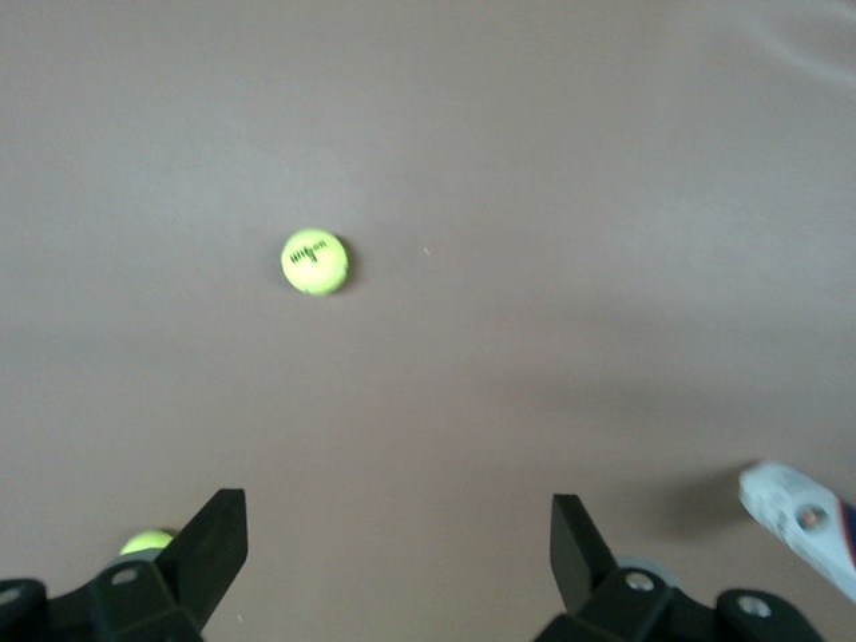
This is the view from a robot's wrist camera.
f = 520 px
Operator: For alignment with the ball at (313, 253), how should the TCP move across and up or down in its own frame? Measure in inches. Digits only. Positive means right and down.
Robot: [-4.5, -4.1]
Operator: Quick one: depth of the ball at (313, 253)? Measure in inches. Digits only.
Robot: 21.1
